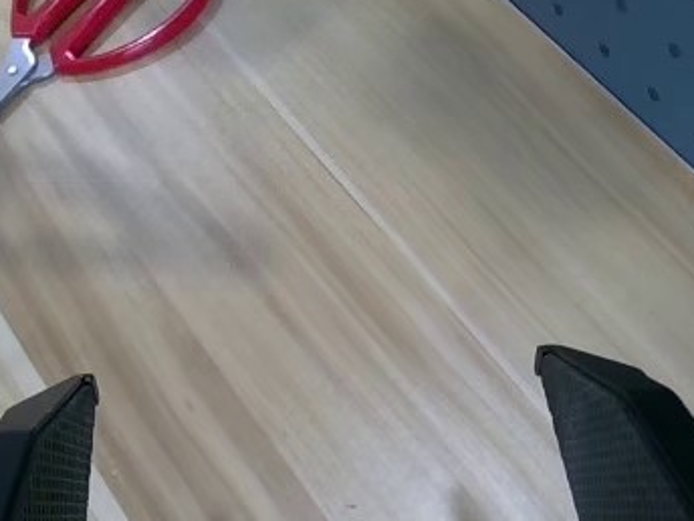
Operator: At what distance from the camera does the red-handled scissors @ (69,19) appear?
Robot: 14.0 inches
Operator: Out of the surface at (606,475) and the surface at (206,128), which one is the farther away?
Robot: The surface at (206,128)
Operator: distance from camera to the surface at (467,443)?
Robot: 10.7 inches
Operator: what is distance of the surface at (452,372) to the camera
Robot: 11.1 inches
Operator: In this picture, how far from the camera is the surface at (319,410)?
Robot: 11.0 inches
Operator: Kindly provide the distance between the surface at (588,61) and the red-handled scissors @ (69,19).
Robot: 8.7 inches
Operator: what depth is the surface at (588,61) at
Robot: 12.4 inches
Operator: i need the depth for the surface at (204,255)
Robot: 12.1 inches
